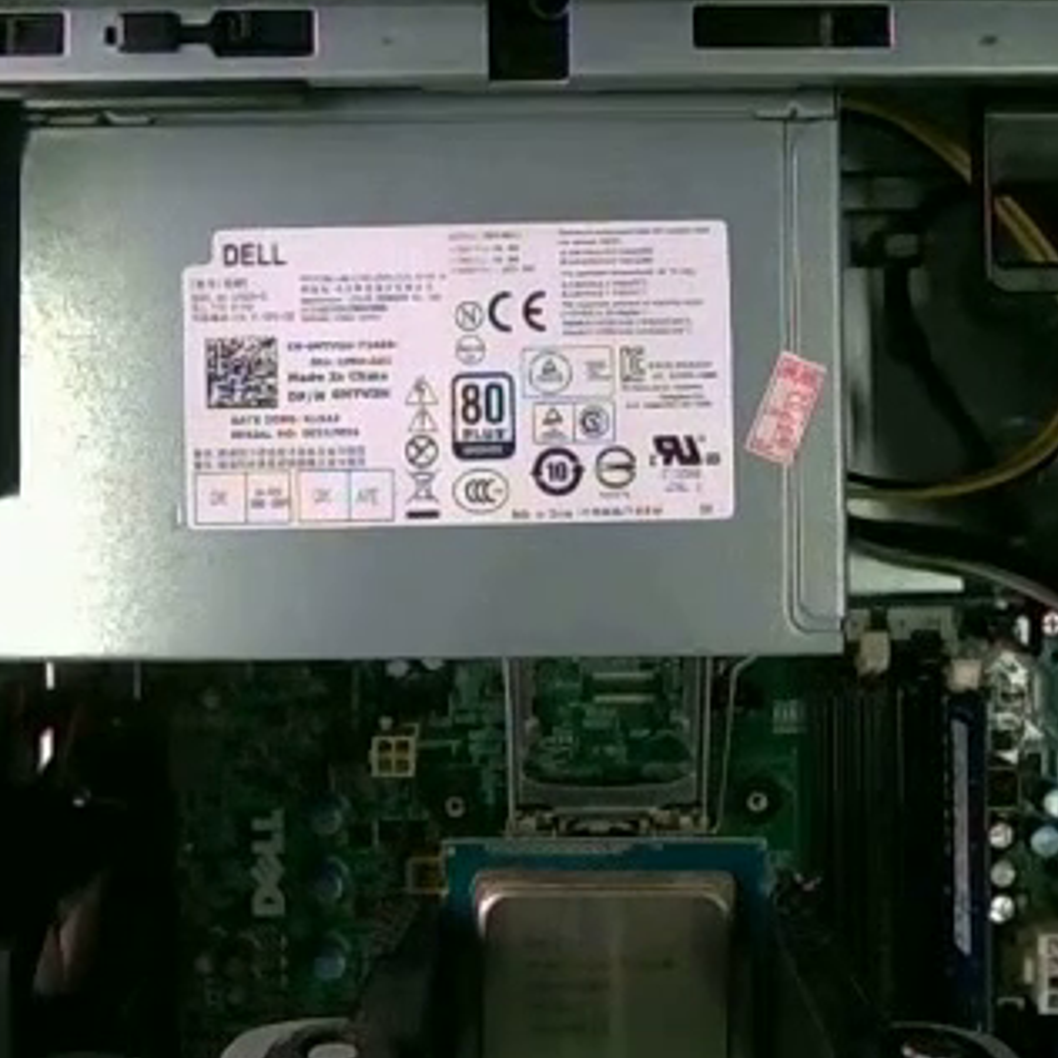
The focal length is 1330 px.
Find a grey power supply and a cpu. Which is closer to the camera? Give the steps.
Grey power supply: pixel (430, 380), depth ~ 18.8 cm
Cpu: pixel (607, 1012), depth ~ 14.5 cm
Compare the depths: 14.5 < 18.8
Closer: cpu
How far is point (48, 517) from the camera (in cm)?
18.7
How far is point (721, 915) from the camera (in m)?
0.144
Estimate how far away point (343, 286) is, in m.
0.188
